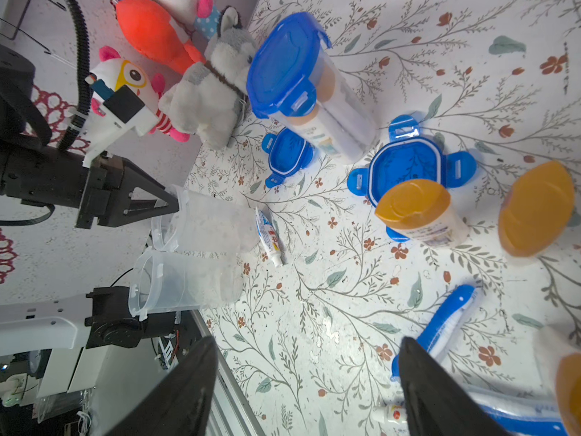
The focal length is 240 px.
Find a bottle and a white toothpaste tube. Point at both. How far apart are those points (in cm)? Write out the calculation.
Bottle: at (416, 209), depth ≈ 14.2 cm
White toothpaste tube: at (265, 230), depth ≈ 38.3 cm
Gap in the image plane ≈ 13.2 cm
Depth gap = 38.3 − 14.2 = 24.1 cm
Straight-line distance = √(gap in the image plane² + depth gap²) = √(13.2² + 24.1²) = 27.5 cm
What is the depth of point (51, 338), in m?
0.349
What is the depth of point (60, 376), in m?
0.695
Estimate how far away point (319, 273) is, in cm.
31.8
